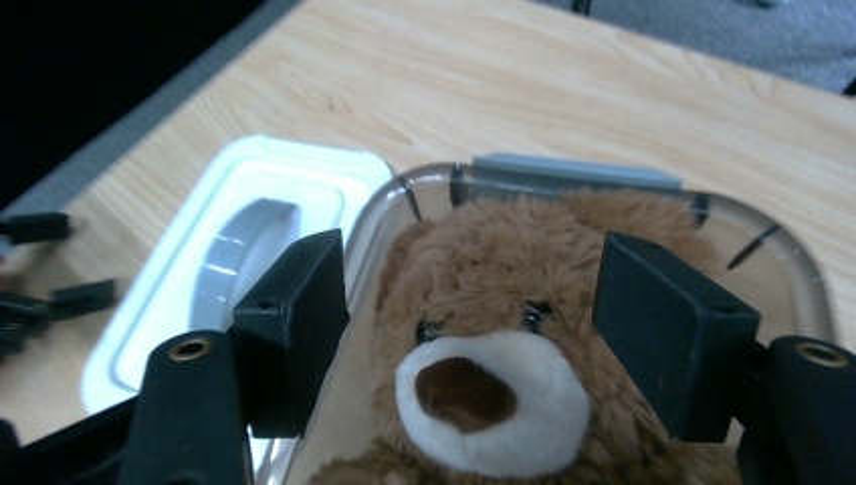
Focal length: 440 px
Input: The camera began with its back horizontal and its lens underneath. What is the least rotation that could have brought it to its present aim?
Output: approximately 29 degrees
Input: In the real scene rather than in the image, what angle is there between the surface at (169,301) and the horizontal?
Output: approximately 1 degree
